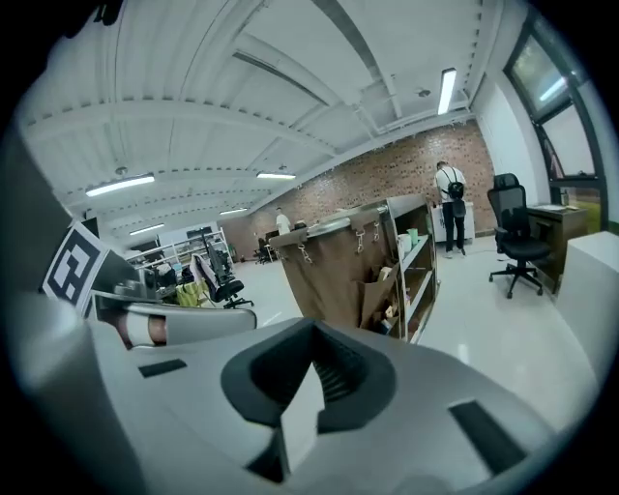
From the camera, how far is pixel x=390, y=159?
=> ~2.83 meters
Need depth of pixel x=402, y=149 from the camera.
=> ~2.57 meters
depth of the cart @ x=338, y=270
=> ~0.37 meters
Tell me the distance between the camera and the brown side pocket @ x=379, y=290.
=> ~0.39 meters
